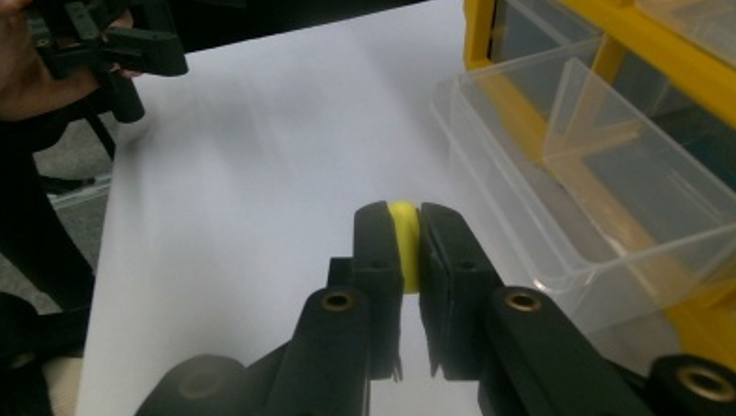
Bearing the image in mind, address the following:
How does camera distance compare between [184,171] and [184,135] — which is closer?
[184,171]

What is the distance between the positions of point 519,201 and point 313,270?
0.145 metres

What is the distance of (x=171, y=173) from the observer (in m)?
0.322

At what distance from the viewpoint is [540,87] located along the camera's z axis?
22.0 centimetres

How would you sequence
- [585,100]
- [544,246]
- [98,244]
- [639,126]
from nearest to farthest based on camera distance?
[544,246], [639,126], [585,100], [98,244]

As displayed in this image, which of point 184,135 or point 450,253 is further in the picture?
point 184,135

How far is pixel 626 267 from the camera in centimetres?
13.4

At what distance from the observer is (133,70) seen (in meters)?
0.230

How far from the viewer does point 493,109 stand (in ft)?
0.736

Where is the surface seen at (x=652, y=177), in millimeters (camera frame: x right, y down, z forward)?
(131, -14, 186)

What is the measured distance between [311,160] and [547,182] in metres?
0.175

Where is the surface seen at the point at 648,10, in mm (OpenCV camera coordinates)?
(130, -92, 188)

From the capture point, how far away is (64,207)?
125.5 centimetres

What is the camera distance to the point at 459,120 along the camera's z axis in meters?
0.186

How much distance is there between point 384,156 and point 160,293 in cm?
18.2

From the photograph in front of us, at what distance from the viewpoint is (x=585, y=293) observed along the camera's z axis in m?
0.150

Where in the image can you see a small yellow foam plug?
(403, 233)

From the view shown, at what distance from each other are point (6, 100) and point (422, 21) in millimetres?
371
